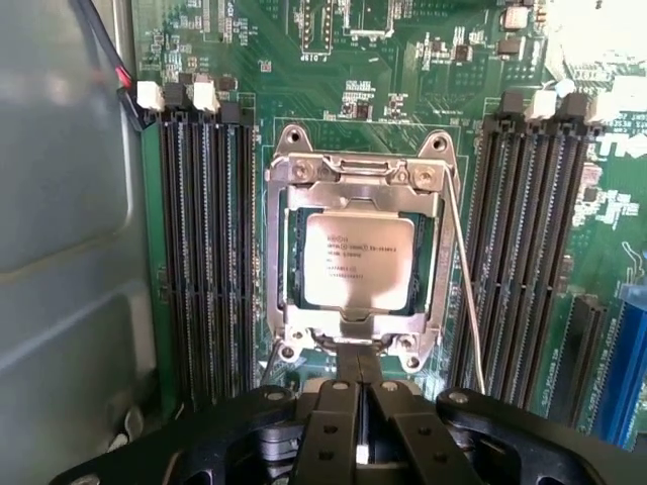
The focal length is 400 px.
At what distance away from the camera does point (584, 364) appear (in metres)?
0.165

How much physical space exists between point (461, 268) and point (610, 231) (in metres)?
0.060

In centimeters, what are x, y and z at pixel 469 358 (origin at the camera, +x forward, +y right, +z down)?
(17.3, 6.4, 4.9)

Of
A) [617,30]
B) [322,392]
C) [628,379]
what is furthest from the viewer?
[628,379]

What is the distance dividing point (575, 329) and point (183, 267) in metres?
0.170

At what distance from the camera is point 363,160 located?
0.153 meters

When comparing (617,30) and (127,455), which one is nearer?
(127,455)

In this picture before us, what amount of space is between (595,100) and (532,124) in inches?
0.80

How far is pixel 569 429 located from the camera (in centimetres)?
8.8

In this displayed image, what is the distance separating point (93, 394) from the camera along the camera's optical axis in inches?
5.99

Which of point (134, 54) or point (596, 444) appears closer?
point (596, 444)

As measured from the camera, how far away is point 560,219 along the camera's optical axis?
153 mm

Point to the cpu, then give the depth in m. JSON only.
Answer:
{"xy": [359, 261], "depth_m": 0.160}

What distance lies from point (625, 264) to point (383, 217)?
101 mm

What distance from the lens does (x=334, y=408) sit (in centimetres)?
9.7

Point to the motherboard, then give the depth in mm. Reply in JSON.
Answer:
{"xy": [404, 90], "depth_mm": 150}

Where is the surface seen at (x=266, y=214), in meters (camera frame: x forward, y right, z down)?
(0.166, -0.023, -0.013)

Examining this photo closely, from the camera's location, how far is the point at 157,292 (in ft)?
0.588

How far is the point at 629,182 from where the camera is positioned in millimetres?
152
